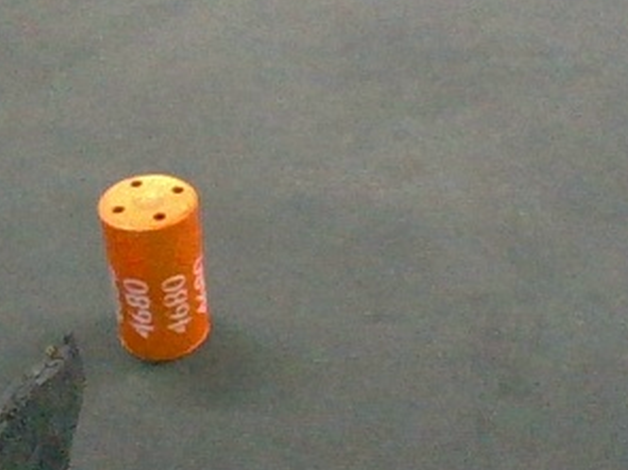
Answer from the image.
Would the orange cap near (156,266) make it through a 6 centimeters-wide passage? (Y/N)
Y
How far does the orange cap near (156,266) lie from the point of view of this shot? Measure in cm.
38.4
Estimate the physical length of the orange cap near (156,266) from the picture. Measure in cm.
9.1
